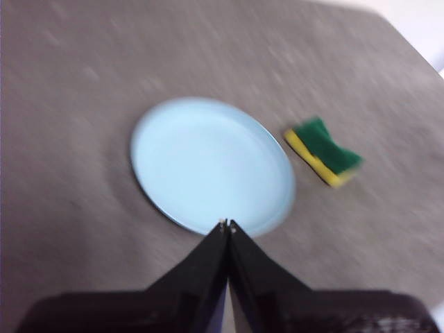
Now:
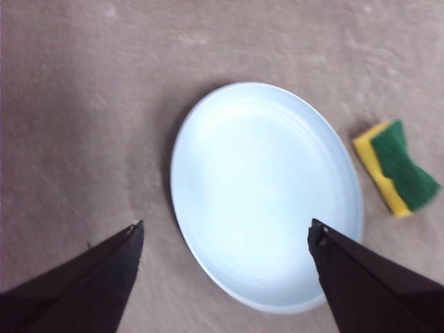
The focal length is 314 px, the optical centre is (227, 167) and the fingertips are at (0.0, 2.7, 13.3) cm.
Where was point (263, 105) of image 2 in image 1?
[206, 116]
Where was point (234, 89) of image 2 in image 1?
[179, 106]
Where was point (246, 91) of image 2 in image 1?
[189, 107]
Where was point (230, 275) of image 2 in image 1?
[189, 221]
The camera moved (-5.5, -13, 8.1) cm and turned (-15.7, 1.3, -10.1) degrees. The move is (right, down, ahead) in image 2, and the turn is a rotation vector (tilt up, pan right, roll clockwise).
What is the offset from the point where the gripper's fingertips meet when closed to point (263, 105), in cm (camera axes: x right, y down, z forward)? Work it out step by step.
Match in image 1: (206, 116)
Lens distortion: small
Corrected for the turn = (206, 116) rotated by (15.7, -1.3, 10.1) degrees = (215, 17)
Shift in y = 17 - 105 = -88 px
Pixels from centre = 17 - 167 = -150 px
Depth = (focal length * move down - pixels from centre * move ahead) / shift = (314 * (-13) - (-150) * 8.1) / (-88) = (-4082 - (-1215)) / (-88) = -2867 / (-88) = 32.6 cm
Right of the camera = (x - centre x) * depth / focal length = (263 - 227) * 32.6 / 314 = 3.7 cm
Down from the camera = (y - centre y) * depth / focal length = (105 - 167) * 32.6 / 314 = -6.4 cm
From the fingertips = (right, down, depth) - fingertips = (3.7, -6.4, 32.6) - (0.0, 2.7, 13.3) = (3.7, -9.1, 19.3) cm
Would the fingertips close on that exact spot? no
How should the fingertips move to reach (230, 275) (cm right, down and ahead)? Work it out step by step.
Match in image 1: (189, 221)
Lens distortion: small
Corrected for the turn = (189, 221) rotated by (15.7, -1.3, 10.1) degrees = (181, 127)
Shift in y = 127 - 275 = -148 px
Pixels from centre = 127 - 167 = -40 px
Depth = (focal length * move down - pixels from centre * move ahead) / shift = (314 * (-13) - (-40) * 8.1) / (-148) = (-4082 - (-324)) / (-148) = -3758 / (-148) = 25.4 cm
Right of the camera = (x - centre x) * depth / focal length = (230 - 227) * 25.4 / 314 = 0.2 cm
Down from the camera = (y - centre y) * depth / focal length = (275 - 167) * 25.4 / 314 = 8.7 cm
From the fingertips = (right, down, depth) - fingertips = (0.2, 8.7, 25.4) - (0.0, 2.7, 13.3) = (0.2, 6.0, 12.1) cm
Would the fingertips close on that exact spot? no
